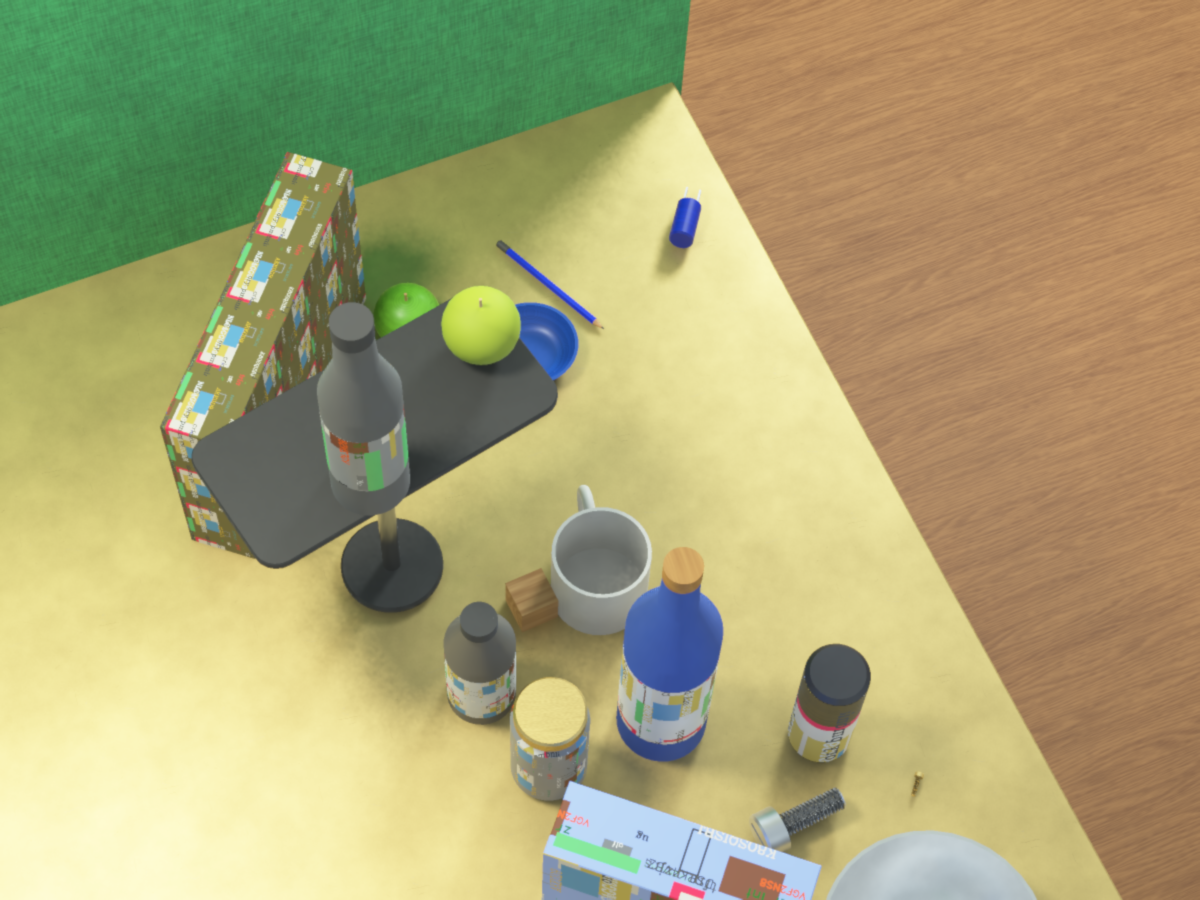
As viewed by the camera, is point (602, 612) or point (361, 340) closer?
point (361, 340)

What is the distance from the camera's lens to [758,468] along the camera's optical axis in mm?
2074

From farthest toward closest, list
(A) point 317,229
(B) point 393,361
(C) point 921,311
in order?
(C) point 921,311 > (A) point 317,229 > (B) point 393,361

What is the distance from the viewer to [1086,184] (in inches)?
132.68

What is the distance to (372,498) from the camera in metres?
1.729

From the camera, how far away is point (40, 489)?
2.042 m

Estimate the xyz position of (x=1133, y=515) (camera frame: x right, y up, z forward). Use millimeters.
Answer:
(713, -88, 3118)

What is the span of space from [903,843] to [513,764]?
320 mm

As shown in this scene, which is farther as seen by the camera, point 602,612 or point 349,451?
point 602,612

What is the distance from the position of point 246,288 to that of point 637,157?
0.482 metres

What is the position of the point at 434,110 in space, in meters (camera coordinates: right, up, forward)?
(-0.152, 0.313, 2.149)

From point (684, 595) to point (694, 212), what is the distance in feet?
1.866

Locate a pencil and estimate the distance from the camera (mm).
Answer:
(548,283), 2150 mm

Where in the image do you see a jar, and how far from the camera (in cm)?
(549, 738), 181.5 cm

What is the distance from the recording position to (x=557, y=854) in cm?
161.7

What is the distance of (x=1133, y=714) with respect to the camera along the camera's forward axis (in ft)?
9.787

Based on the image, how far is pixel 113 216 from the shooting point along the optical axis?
6.838 ft

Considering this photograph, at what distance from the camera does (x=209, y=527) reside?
1986mm

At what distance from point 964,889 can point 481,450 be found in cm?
53.1
